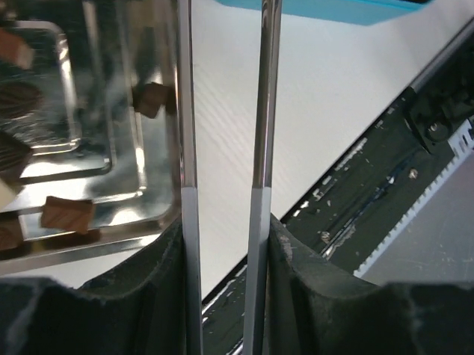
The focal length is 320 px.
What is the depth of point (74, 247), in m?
0.25
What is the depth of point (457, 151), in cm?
38.7
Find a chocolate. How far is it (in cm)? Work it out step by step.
Pixel: (68, 214)
Edge pixels: (64, 229), (69, 200)
Size in the image = sqrt((69 - 64)**2 + (229 - 200)**2) = 29 px
Physical size ~ 2.2 cm
Distance = focal length * physical size / size in the image = 320 * 2.2 / 29 = 24.3 cm
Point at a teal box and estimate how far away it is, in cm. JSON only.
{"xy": [363, 10], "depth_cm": 26.5}
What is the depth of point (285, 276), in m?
0.09
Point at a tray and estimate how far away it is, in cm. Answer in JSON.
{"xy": [108, 151], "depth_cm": 25.1}
